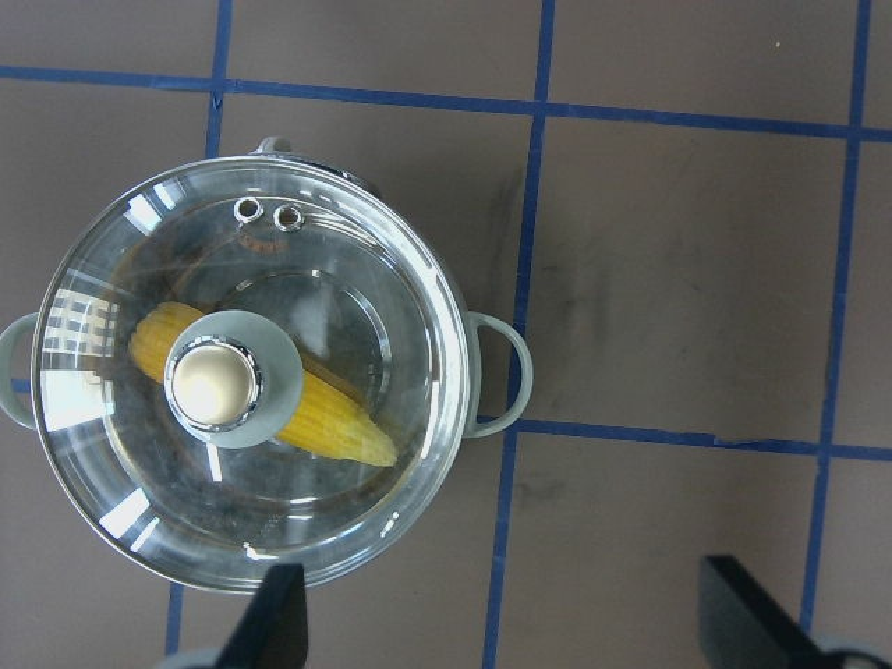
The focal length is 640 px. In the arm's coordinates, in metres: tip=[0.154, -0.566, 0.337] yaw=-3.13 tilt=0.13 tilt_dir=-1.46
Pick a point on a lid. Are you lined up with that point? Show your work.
Lid: at (213, 388)
Going straight down, the gripper lands at: (473, 427)
Offset right in the picture ≈ -0.121 m
Offset up in the picture ≈ 0.042 m
Picture right, in the arm's axes = (cos(yaw), sin(yaw)) = (cos(-3.13), sin(-3.13)) = (-1.000, -0.012)
Picture up, in the arm's axes = (-sin(yaw), cos(yaw)) = (0.012, -1.000)
Move = offset right × picture right + offset up × picture up = -0.121 × (-1.000, -0.012) + 0.042 × (0.012, -1.000) = (0.122, -0.041) m
New position = tip + move = (0.154, -0.566) + (0.122, -0.041) = (0.276, -0.607) m
Length of the move = √(0.122² + (-0.041)²) = 0.129 m
Lined up (within 0.02 m)? 0.129 ≥ 0.02, so no
